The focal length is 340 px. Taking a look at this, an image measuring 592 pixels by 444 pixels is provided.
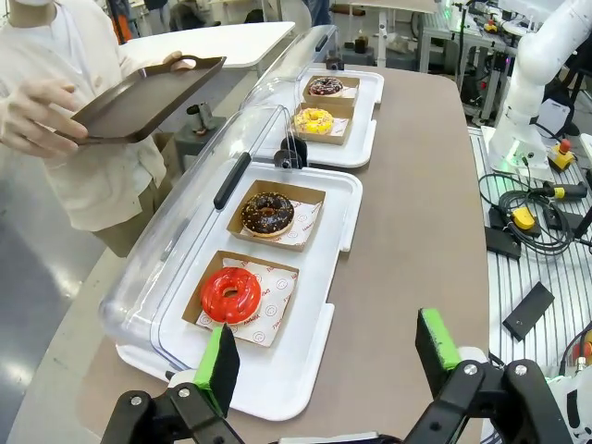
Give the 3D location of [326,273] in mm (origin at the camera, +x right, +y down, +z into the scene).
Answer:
(48, 73, 522)

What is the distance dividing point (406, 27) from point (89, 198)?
422.6 cm

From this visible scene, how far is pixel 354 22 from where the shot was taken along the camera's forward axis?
3.843 m

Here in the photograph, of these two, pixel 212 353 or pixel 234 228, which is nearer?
pixel 212 353

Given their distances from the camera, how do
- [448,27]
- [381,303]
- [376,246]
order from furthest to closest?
[448,27] > [376,246] > [381,303]

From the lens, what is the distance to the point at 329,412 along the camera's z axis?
0.391 m

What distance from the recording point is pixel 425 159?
2.268 feet

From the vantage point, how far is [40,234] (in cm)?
188.9

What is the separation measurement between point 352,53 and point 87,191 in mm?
2192

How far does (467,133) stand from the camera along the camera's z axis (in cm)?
75.0

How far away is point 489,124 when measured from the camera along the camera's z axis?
2291 millimetres

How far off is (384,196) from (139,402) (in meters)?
0.595

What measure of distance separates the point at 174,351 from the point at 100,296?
4.477ft

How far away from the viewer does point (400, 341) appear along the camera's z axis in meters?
0.446

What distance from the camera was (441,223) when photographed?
22.64 inches

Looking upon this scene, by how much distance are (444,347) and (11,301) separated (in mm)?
2373

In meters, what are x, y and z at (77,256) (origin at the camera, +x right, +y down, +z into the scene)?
(-1.324, 0.180, 1.731)

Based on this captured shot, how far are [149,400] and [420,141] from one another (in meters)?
0.774

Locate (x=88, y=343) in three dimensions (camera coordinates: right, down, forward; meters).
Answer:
(-1.002, 0.564, 1.338)

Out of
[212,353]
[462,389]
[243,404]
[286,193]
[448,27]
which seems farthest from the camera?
[448,27]

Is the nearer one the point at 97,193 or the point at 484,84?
the point at 97,193

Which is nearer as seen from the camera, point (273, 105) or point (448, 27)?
point (273, 105)

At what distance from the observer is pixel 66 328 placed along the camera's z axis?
1.393 meters
